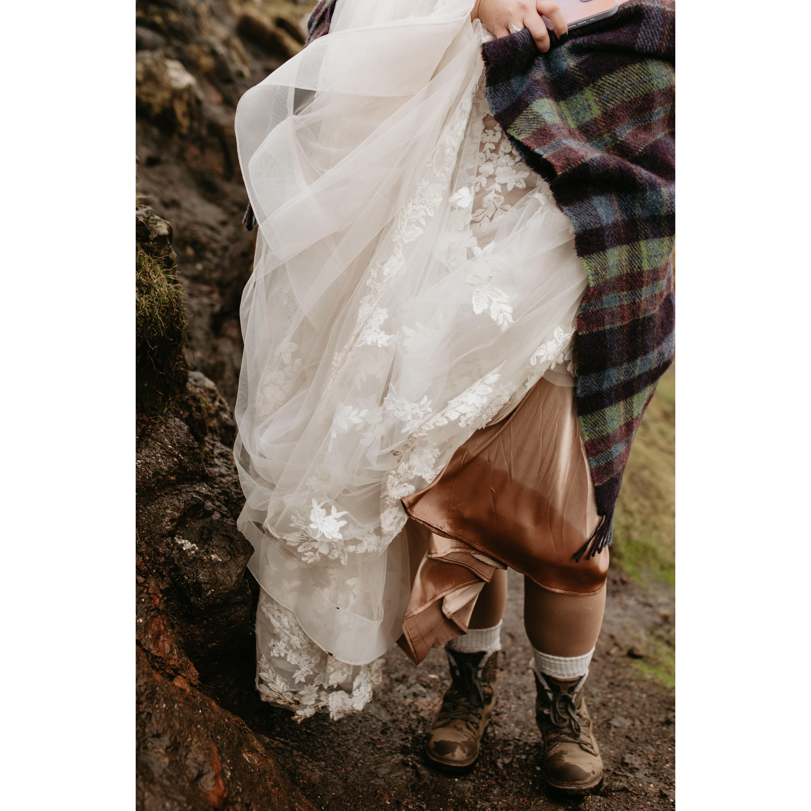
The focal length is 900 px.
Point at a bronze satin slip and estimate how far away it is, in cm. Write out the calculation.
Location: (503, 516)
Edges: (406, 650), (574, 405)
Apparent size = √((574 − 406)² + (650 − 405)²) = 297 px
Physical size ≈ 49.1 cm
Depth = focal length × physical size / apparent size = 900 × 49.1 / 297 = 148.8 cm
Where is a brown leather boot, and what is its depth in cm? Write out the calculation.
Location: (462, 711)
Edges: (446, 770), (480, 653)
Apparent size = √((480 − 446)² + (770 − 653)²) = 122 px
Physical size ≈ 23.6 cm
Depth = focal length × physical size / apparent size = 900 × 23.6 / 122 = 174.1 cm
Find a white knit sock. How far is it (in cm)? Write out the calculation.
Location: (562, 664)
Edges: (534, 663), (588, 666)
Apparent size = √((588 − 534)² + (666 − 663)²) = 54 px
Physical size ≈ 9.6 cm
Depth = focal length × physical size / apparent size = 900 × 9.6 / 54 = 160.0 cm
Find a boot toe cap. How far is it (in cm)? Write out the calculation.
Location: (572, 770)
Edges: (544, 767), (602, 774)
Apparent size = √((602 − 544)² + (774 − 767)²) = 58 px
Physical size ≈ 10.5 cm
Depth = focal length × physical size / apparent size = 900 × 10.5 / 58 = 162.9 cm
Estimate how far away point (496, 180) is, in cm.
143.0
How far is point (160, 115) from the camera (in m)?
2.60
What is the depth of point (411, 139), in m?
1.43
